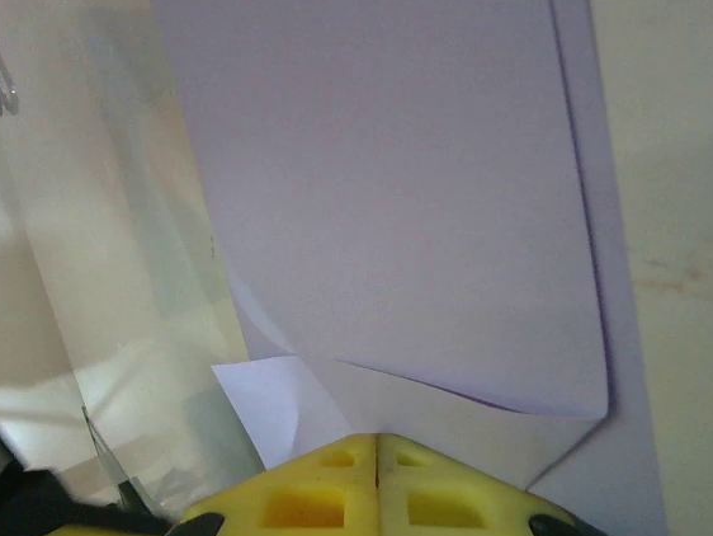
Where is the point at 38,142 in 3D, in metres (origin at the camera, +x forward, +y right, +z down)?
(0.332, -0.208, -0.082)

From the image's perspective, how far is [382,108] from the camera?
7.0cm

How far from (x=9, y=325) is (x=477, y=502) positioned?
685 millimetres

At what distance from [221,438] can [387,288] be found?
5.08 inches

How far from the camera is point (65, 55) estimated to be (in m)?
0.207

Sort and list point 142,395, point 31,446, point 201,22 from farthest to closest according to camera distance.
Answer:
point 31,446
point 142,395
point 201,22

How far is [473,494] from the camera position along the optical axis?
0.070 m

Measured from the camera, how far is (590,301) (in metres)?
0.053

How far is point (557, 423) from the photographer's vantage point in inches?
2.39

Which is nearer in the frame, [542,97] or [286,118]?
[542,97]

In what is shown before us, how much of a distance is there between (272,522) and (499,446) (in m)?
0.033

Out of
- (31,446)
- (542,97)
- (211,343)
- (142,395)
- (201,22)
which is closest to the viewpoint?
(542,97)

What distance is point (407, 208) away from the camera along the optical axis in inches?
2.79

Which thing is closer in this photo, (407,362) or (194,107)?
(407,362)

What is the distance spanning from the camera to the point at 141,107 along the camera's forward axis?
149 mm

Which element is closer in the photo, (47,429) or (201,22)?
(201,22)

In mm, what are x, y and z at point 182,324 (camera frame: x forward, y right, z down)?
(179, -62, 20)

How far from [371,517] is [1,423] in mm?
704

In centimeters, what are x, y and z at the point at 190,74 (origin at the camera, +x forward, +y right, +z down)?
(11.5, -3.8, -4.4)

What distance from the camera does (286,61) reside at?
3.34 inches

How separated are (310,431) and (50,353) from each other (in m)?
0.635

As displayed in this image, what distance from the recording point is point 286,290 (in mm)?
107

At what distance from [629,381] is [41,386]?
72.2 centimetres
